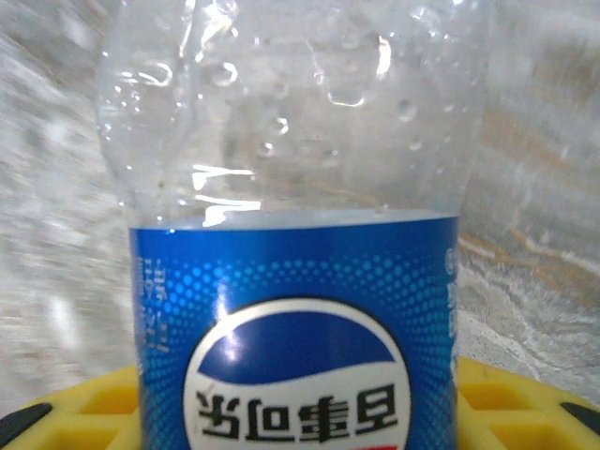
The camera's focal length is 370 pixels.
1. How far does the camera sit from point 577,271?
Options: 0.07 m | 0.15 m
0.15 m
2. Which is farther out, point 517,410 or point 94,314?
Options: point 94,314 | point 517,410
point 94,314
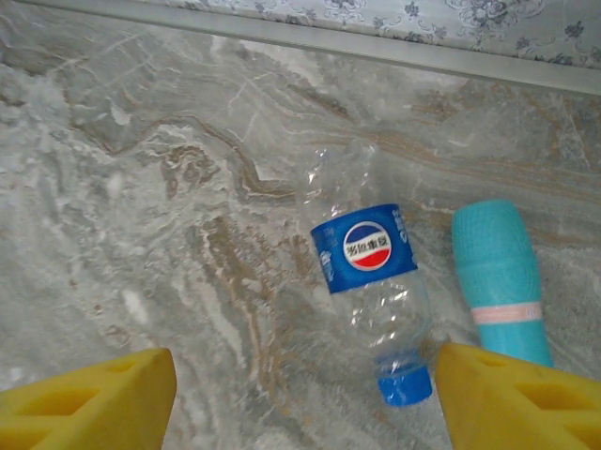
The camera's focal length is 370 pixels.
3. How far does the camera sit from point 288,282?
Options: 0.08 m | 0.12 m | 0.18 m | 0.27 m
0.27 m
